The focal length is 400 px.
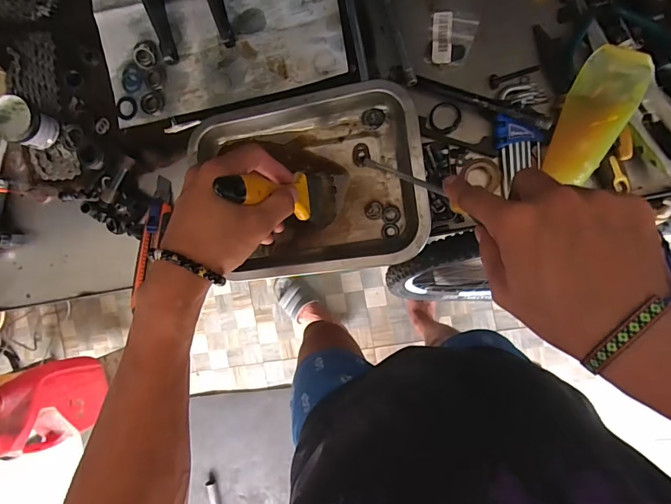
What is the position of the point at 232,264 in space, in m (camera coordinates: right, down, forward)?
(-0.084, 0.010, 0.326)

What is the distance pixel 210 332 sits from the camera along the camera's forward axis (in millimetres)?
1483

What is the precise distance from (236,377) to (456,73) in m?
1.332

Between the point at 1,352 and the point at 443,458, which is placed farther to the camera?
the point at 1,352

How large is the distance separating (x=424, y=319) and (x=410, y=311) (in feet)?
0.296

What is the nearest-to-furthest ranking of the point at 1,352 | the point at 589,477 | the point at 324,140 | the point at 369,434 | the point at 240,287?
the point at 589,477 < the point at 369,434 < the point at 324,140 < the point at 240,287 < the point at 1,352

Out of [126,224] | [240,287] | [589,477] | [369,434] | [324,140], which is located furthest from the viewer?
[240,287]

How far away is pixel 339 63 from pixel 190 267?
0.291m

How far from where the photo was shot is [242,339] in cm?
147.6

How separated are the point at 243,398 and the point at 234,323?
281 millimetres

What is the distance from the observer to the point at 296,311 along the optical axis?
4.486 feet

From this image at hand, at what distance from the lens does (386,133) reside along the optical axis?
44.1cm

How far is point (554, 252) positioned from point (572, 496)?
155mm

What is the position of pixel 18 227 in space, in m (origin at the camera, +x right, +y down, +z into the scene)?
(-0.435, -0.033, 0.547)

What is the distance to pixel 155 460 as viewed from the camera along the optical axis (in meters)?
0.286

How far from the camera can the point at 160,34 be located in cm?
45.4

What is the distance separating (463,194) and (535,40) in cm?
25.6

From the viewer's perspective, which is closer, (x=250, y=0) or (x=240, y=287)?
(x=250, y=0)

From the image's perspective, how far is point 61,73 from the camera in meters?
0.509

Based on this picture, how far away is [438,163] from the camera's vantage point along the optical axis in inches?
17.10

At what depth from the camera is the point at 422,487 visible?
0.900 ft

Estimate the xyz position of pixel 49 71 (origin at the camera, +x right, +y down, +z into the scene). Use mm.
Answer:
(-369, -232, 514)

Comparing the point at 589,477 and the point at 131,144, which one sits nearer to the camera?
the point at 589,477
